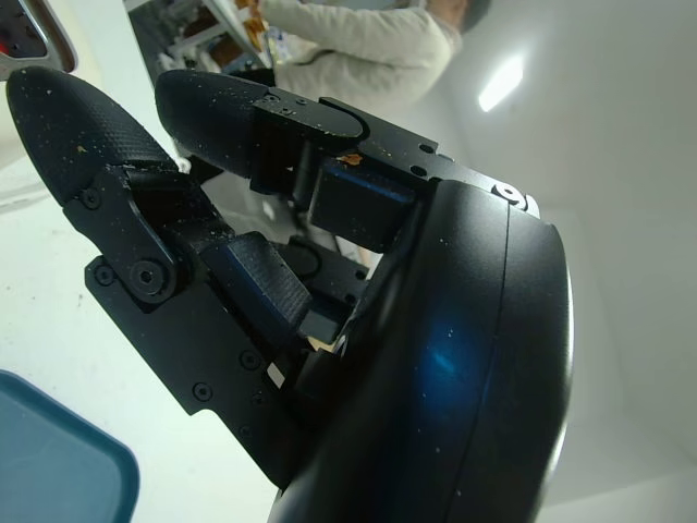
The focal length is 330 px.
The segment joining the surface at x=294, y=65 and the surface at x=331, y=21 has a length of 18.2 cm.
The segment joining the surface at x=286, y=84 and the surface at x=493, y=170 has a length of 197.4 cm.
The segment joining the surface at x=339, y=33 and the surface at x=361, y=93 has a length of 17.3 cm.
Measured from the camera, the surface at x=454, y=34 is 100.5 cm away.
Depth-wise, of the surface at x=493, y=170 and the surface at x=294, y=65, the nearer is the surface at x=294, y=65.
